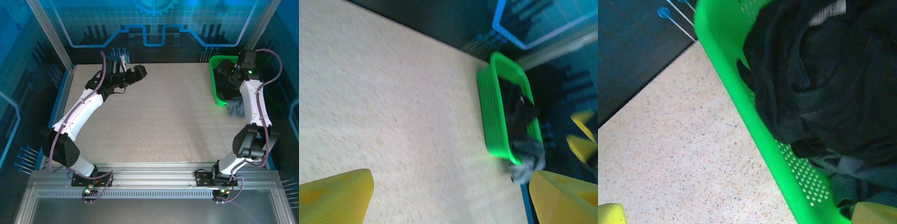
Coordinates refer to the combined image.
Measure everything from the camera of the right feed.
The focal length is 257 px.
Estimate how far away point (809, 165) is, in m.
0.30
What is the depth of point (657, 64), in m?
0.47
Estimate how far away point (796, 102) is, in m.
0.25
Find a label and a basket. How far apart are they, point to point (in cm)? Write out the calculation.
Label: at (828, 12), depth ≈ 24.4 cm
Basket: at (727, 33), depth ≈ 35.4 cm
Difference in the image plane ≈ 10.2 cm
Depth difference = 35.4 - 24.4 = 11.0 cm
Total distance = √(difference in the image plane² + depth difference²) = √(10.2² + 11.0²) = 15.0 cm
